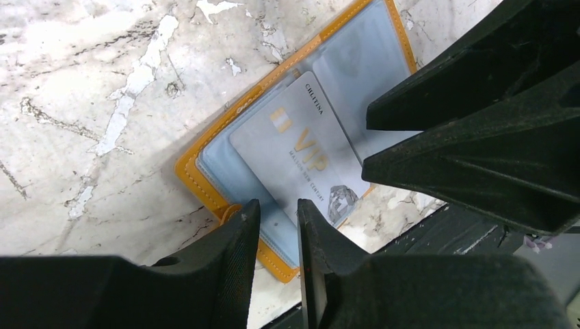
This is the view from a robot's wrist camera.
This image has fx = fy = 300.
What width must the gripper clear to close on the pale credit card?

Around 5.4 centimeters

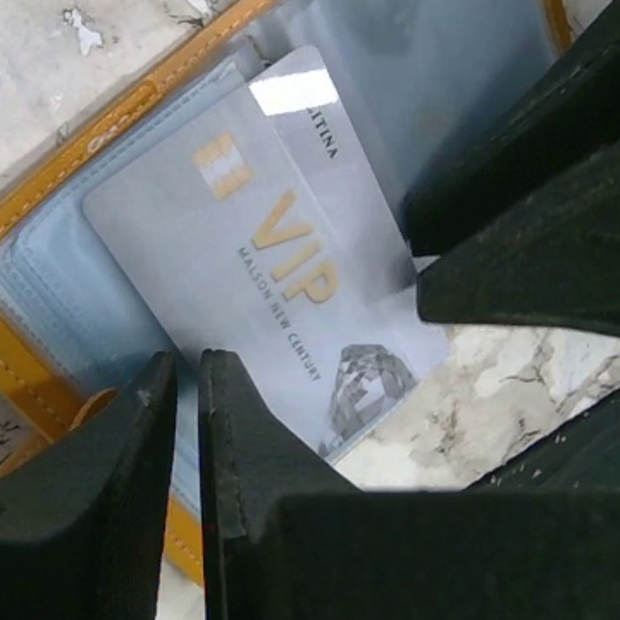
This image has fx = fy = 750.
What width must the gripper clear to close on the pale grey credit card at pixel 264,285?

Around 5.4 centimeters

